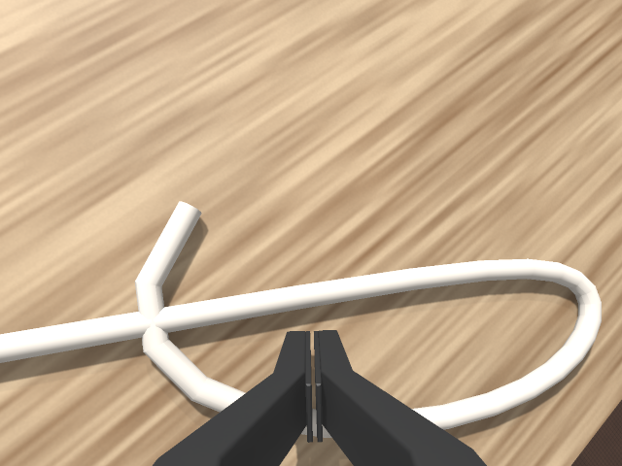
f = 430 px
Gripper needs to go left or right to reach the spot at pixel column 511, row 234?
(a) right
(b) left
(a)
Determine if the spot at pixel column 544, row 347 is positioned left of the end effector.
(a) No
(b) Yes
(a)
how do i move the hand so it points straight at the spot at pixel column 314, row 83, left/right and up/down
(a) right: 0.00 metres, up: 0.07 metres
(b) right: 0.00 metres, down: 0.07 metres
(a)
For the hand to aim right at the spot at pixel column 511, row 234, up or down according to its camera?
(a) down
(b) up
(b)
